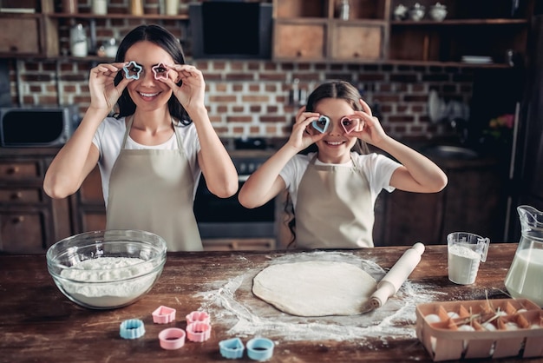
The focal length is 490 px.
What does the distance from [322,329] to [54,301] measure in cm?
66

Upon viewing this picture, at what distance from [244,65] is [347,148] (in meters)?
2.12

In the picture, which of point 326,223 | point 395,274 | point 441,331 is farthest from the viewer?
point 326,223

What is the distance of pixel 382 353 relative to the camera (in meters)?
1.00

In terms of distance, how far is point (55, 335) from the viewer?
1054 millimetres

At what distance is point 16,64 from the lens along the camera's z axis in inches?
145

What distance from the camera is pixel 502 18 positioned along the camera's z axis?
3535 millimetres

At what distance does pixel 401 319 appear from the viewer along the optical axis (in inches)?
44.6

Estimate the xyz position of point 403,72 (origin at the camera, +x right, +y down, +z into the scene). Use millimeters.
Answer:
(1028, -846, 3848)

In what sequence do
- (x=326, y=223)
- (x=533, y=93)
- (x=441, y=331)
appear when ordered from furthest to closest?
(x=533, y=93) → (x=326, y=223) → (x=441, y=331)

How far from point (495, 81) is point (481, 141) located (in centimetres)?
49

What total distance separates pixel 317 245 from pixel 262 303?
24.3 inches

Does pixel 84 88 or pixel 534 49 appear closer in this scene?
pixel 534 49

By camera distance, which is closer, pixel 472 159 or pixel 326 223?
pixel 326 223

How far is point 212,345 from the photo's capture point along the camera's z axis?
40.1 inches

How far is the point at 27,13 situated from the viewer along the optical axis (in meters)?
3.34

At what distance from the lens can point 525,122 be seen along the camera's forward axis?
10.3ft

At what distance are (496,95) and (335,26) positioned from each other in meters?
1.33

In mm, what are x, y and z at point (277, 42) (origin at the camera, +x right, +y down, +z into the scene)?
(39, -961, 3418)

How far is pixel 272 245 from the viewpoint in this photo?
3404mm

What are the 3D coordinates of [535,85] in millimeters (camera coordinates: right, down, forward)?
(1629, -591, 3053)

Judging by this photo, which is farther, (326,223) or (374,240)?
(374,240)

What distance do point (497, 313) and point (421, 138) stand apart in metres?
3.04
